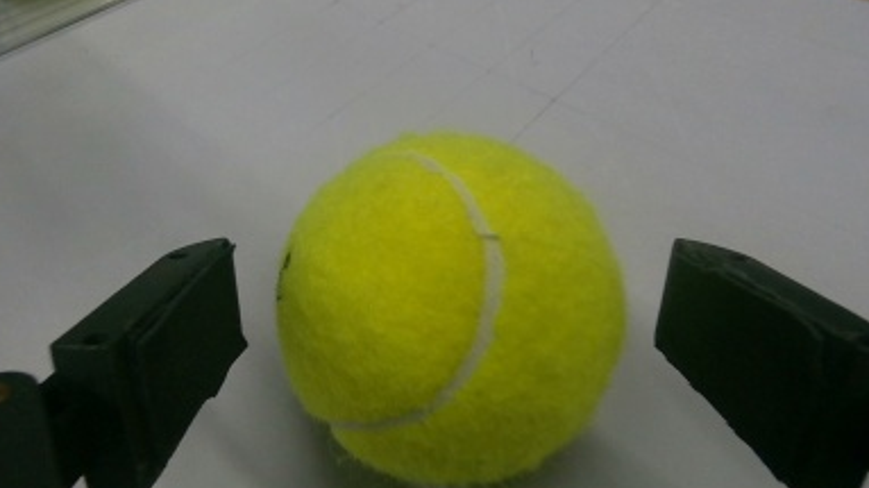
<question>I'd like to know the width of the ball.</question>
<answer>Around 2.4 in</answer>
<question>From this vantage point, how far off is the ball?</question>
<answer>Around 2.9 in</answer>
